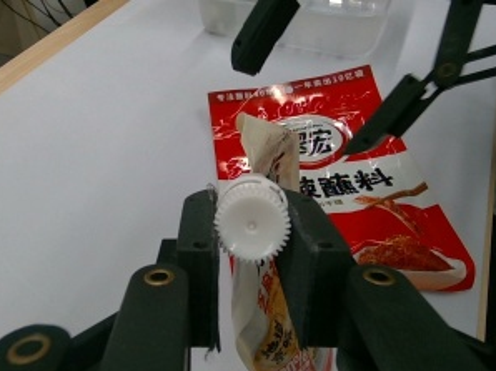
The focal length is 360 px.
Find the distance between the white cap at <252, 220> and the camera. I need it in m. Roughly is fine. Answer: Roughly 0.09 m.
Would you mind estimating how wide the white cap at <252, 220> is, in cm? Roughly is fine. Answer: Roughly 2 cm.
